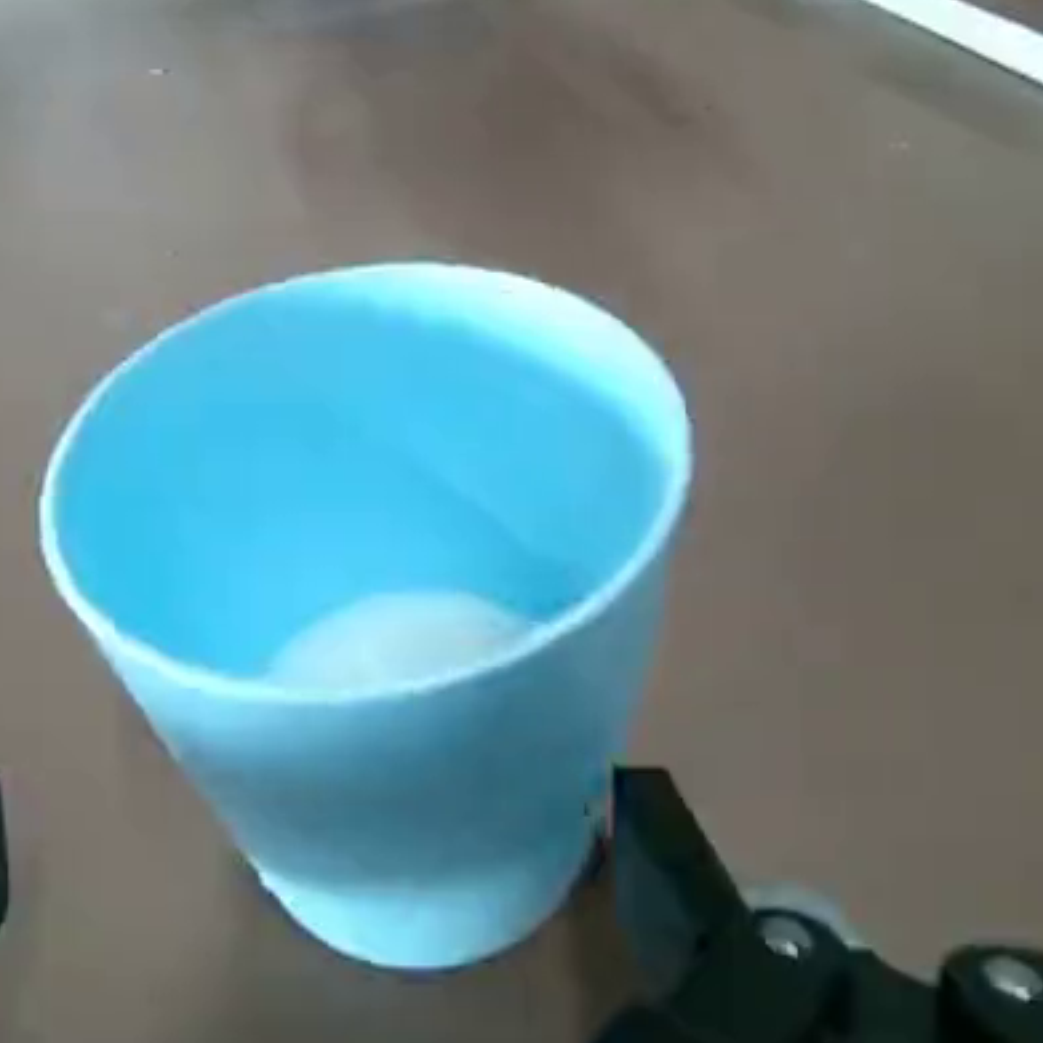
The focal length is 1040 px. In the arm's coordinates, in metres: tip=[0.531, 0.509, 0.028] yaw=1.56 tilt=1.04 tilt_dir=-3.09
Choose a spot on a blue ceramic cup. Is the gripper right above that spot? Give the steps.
Blue ceramic cup: pixel (433, 436)
Spot straight below the gripper: (341, 861)
Offset right in the image ≈ 0.023 m
Offset up in the image ≈ 0.038 m
Image right, in the arm's axes = (cos(yaw), sin(yaw)) = (cos(1.56), sin(1.56)) = (0.011, 1.000)
Image up, in the arm's axes = (-sin(yaw), cos(yaw)) = (-1.000, 0.011)
Move = offset right × image right + offset up × image up = 0.023 × (0.011, 1.000) + 0.038 × (-1.000, 0.011) = (-0.038, 0.023) m
New position = tip + move = (0.531, 0.509) + (-0.038, 0.023) = (0.493, 0.532) m
Distance to move = √((-0.038)² + 0.023²) = 0.044 m
Lined up (within 0.02 m)? 0.044 ≥ 0.02, so no
